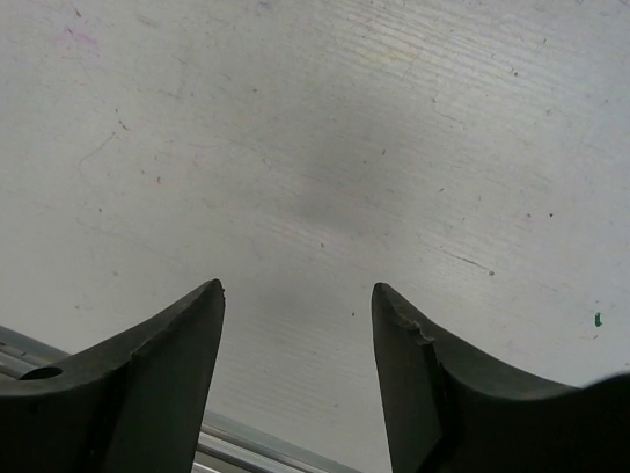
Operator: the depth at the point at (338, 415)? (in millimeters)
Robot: 277
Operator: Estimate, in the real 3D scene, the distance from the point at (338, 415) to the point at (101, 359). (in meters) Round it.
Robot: 0.22
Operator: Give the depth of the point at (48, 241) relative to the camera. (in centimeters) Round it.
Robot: 27
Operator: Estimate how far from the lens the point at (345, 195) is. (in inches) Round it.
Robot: 9
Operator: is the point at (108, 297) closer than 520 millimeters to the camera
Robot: yes
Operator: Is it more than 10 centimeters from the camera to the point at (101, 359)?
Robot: no
